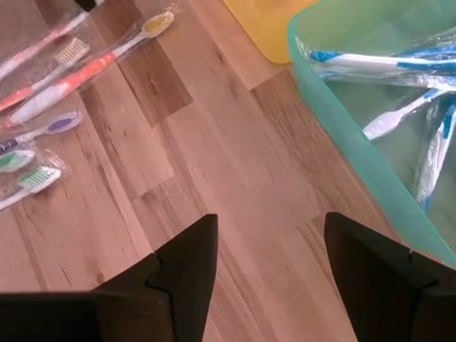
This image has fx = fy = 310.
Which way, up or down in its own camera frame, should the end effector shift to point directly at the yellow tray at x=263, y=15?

up

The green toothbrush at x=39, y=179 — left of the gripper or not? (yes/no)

yes

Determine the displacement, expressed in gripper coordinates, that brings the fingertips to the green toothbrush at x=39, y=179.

left: 184 millimeters / down: 40 millimeters / forward: 139 millimeters

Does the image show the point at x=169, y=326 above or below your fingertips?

below

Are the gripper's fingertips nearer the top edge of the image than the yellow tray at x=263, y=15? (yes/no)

no

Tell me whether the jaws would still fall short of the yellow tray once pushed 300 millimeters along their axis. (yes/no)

no

